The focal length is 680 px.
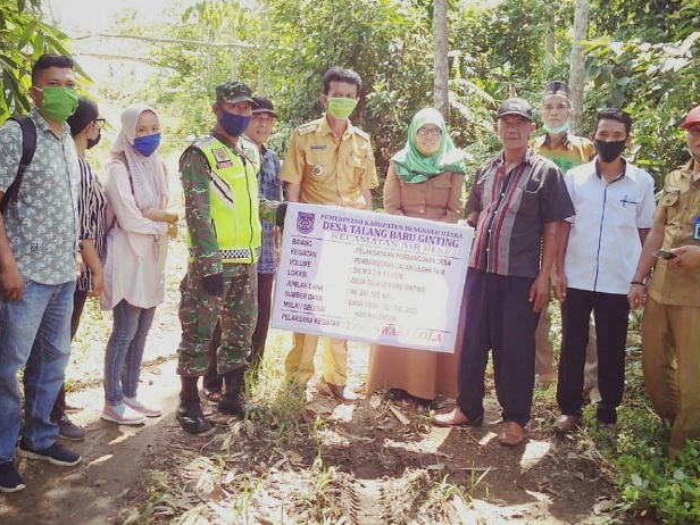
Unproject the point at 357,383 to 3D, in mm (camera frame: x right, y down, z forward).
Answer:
(61, 1022, 5710)

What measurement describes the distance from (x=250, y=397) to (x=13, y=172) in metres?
2.34

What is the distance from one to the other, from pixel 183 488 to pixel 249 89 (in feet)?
7.75

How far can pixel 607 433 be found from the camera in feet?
14.7

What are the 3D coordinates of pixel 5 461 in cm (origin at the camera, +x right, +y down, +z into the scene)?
(-180, 104, 348)

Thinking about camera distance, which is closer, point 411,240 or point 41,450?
point 41,450

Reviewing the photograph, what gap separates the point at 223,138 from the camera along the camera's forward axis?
13.8ft

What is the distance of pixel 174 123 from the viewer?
935 inches

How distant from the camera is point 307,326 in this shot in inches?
176

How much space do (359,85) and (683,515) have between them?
345 cm

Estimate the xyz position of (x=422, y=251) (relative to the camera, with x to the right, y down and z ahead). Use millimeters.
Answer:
(479, -72, 4512)

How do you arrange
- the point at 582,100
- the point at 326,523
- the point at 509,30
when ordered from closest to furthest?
the point at 326,523
the point at 582,100
the point at 509,30

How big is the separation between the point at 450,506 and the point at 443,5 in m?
7.14

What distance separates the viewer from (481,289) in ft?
14.9

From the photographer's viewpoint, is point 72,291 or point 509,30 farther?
point 509,30

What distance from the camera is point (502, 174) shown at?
4.44 m

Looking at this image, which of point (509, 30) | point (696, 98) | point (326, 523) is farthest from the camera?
point (509, 30)

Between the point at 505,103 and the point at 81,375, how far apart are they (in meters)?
3.79

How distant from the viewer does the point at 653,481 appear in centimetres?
373

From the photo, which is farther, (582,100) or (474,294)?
(582,100)

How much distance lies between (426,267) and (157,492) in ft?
7.09

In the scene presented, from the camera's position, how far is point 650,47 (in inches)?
242

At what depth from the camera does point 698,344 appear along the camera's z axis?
3942mm
